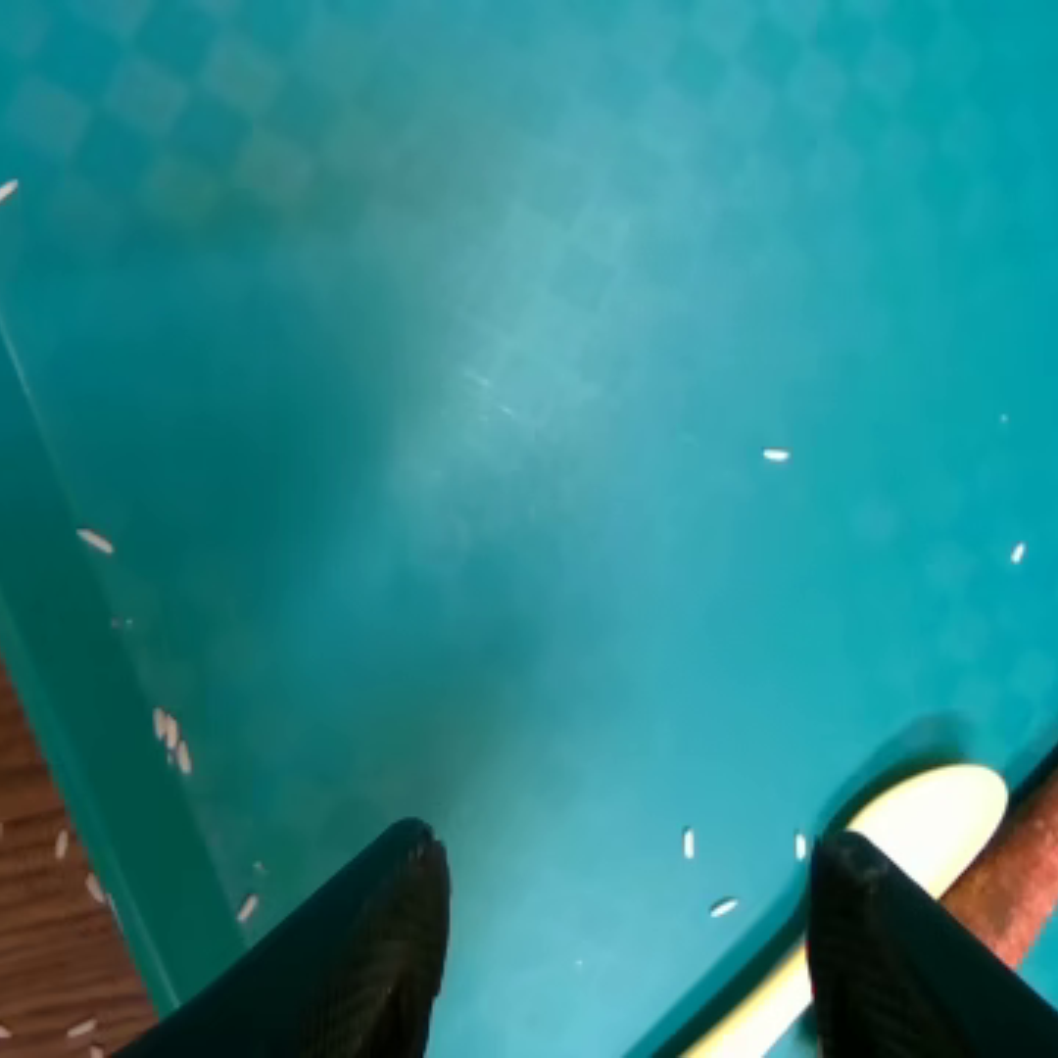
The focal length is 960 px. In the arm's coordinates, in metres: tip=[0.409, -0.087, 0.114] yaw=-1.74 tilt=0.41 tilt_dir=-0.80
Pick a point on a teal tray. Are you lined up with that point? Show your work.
Teal tray: at (612, 357)
Spot straight below the gripper: (492, 619)
Error right in the picture ≈ 0.027 m
Error up in the picture ≈ 0.056 m
Picture right, in the arm's axes = (cos(yaw), sin(yaw)) = (cos(-1.74), sin(-1.74)) = (-0.168, -0.986)
Picture up, in the arm's axes = (-sin(yaw), cos(yaw)) = (0.986, -0.168)
Move = error right * picture right + error up * picture up = 0.027 * (-0.168, -0.986) + 0.056 * (0.986, -0.168) = (0.051, -0.036) m
Target = tip + move = (0.409, -0.087) + (0.051, -0.036) = (0.460, -0.123) m
Length of the move = sqrt(0.051^2 + (-0.036)^2) = 0.062 m
Lined up (within 0.02 m)? 0.062 >= 0.02, so no
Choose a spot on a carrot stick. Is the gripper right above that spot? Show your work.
Carrot stick: at (1003, 897)
Spot straight below the gripper: (492, 619)
Error right in the picture ≈ 0.122 m
Error up in the picture ≈ -0.072 m
Picture right, in the arm's axes = (cos(yaw), sin(yaw)) = (cos(-1.74), sin(-1.74)) = (-0.168, -0.986)
Picture up, in the arm's axes = (-sin(yaw), cos(yaw)) = (0.986, -0.168)
Move = error right * picture right + error up * picture up = 0.122 * (-0.168, -0.986) + (-0.072) * (0.986, -0.168) = (-0.091, -0.108) m
Target = tip + move = (0.409, -0.087) + (-0.091, -0.108) = (0.318, -0.195) m
Length of the move = sqrt((-0.091)^2 + (-0.108)^2) = 0.141 m
Lined up (within 0.02 m)? 0.141 >= 0.02, so no
